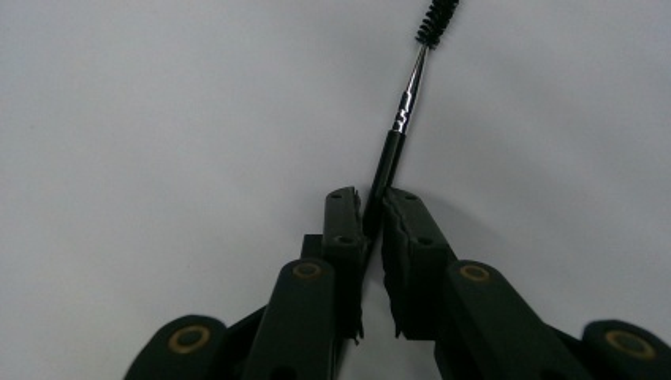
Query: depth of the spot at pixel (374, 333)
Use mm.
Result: 109 millimetres
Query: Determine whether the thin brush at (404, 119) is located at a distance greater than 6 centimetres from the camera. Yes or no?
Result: Yes
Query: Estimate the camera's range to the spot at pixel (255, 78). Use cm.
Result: 11.6 centimetres
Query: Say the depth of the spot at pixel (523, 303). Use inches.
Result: 2.3 inches
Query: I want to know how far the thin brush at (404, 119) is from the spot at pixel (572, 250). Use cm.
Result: 6.6 centimetres
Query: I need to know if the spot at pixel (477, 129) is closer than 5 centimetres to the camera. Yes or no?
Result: No
